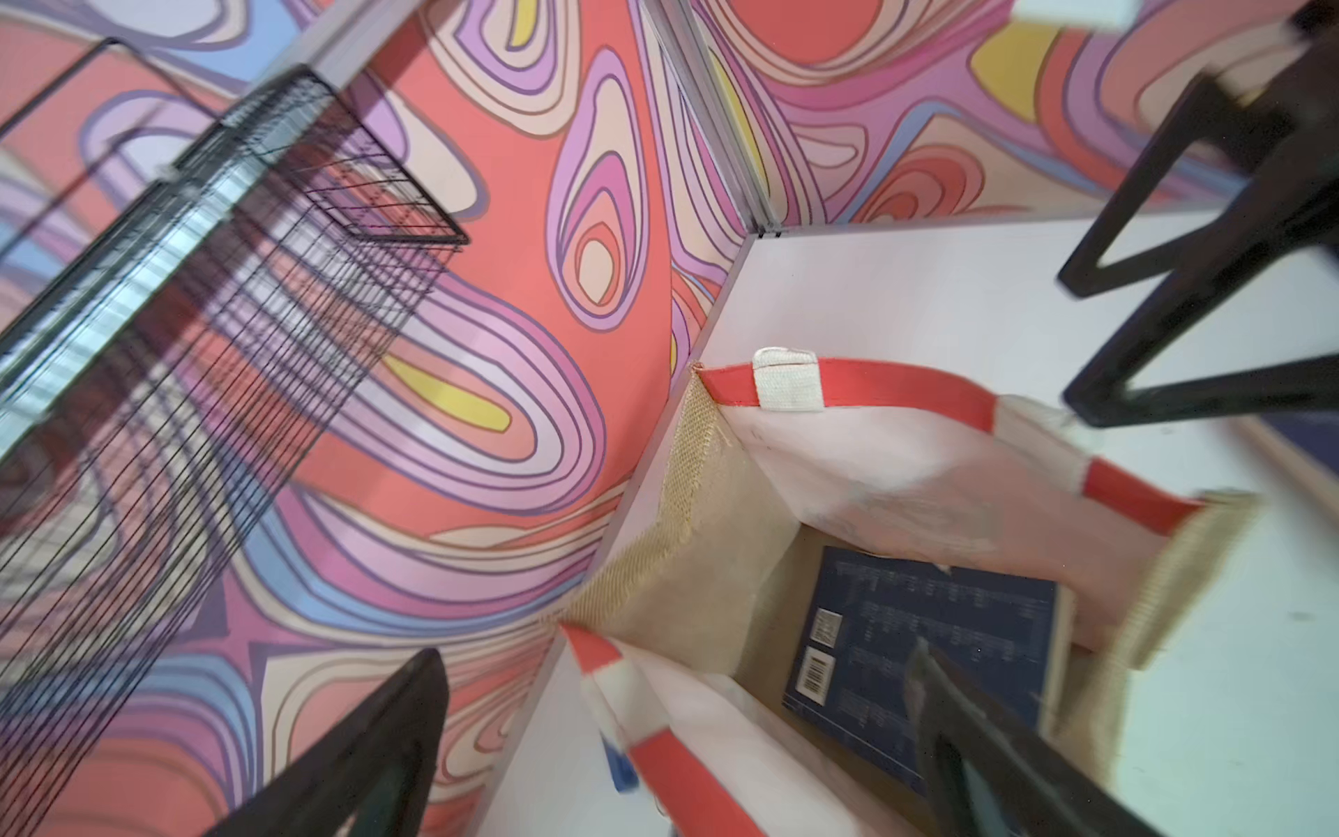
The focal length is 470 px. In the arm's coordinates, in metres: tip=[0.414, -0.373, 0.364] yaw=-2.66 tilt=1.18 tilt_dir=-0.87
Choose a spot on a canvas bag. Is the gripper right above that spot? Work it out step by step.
Canvas bag: at (881, 451)
Going straight down, the gripper lands at: (892, 758)
Gap right in the image ~ 0.050 m, ignoring height (the point only appears left of the landing spot because of the viewpoint)
Gap up in the image ~ 0.140 m
Image right, in the arm's axes = (cos(yaw), sin(yaw)) = (cos(-2.66), sin(-2.66)) = (-0.886, -0.463)
Image up, in the arm's axes = (-sin(yaw), cos(yaw)) = (0.463, -0.886)
Move = gap right * image right + gap up * image up = 0.050 * (-0.886, -0.463) + 0.140 * (0.463, -0.886) = (0.021, -0.147) m
Target = tip + move = (0.414, -0.373) + (0.021, -0.147) = (0.435, -0.520) m
Distance to move = sqrt(0.021**2 + (-0.147)**2) = 0.148 m
Lined up (within 0.02 m)? 0.148 >= 0.02, so no
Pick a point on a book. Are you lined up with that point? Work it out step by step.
Book: at (997, 620)
Going straight down, the gripper lands at: (892, 758)
Gap right in the image ~ 0.087 m
Gap up in the image ~ 0.064 m
Image right, in the arm's axes = (cos(yaw), sin(yaw)) = (cos(-2.66), sin(-2.66)) = (-0.886, -0.463)
Image up, in the arm's axes = (-sin(yaw), cos(yaw)) = (0.463, -0.886)
Move = gap right * image right + gap up * image up = 0.087 * (-0.886, -0.463) + 0.064 * (0.463, -0.886) = (-0.047, -0.097) m
Target = tip + move = (0.414, -0.373) + (-0.047, -0.097) = (0.367, -0.470) m
Distance to move = sqrt((-0.047)**2 + (-0.097)**2) = 0.108 m
Lined up (within 0.02 m)? 0.108 >= 0.02, so no
